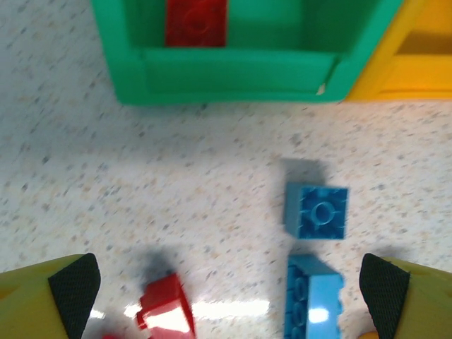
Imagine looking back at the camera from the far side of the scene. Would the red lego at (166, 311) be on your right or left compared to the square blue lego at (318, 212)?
right
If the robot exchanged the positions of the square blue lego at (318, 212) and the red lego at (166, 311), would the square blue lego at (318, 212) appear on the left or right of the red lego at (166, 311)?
left
